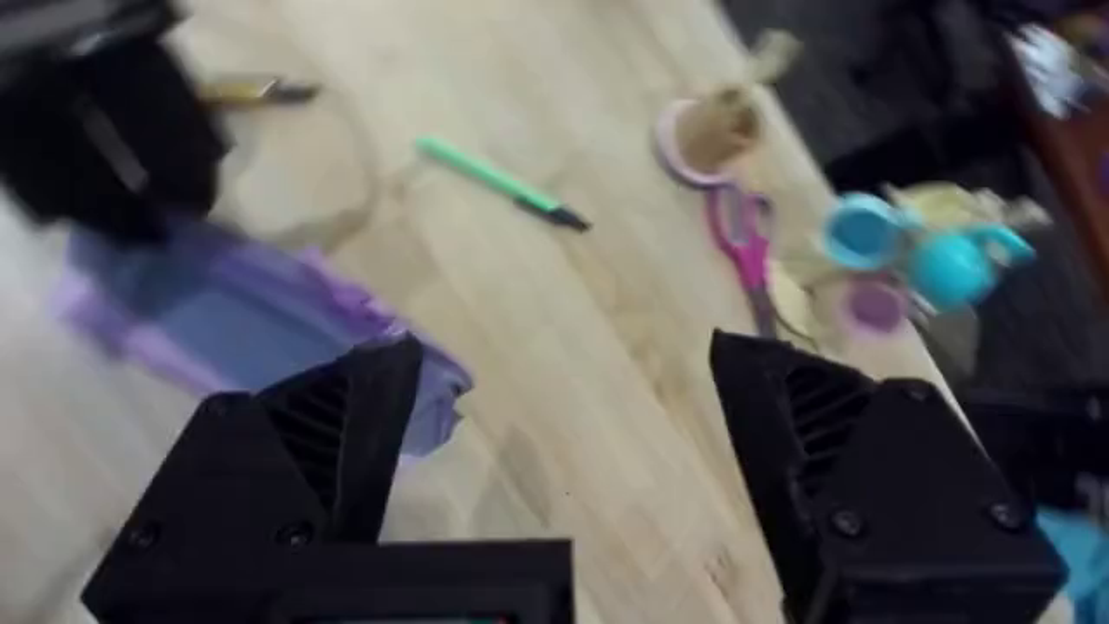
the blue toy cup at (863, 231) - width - 0.06 m
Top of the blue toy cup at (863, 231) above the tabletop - 0.13 m
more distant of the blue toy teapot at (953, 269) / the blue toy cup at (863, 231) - the blue toy cup
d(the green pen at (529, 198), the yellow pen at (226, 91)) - 0.21 m
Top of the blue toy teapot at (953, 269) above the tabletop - 0.20 m
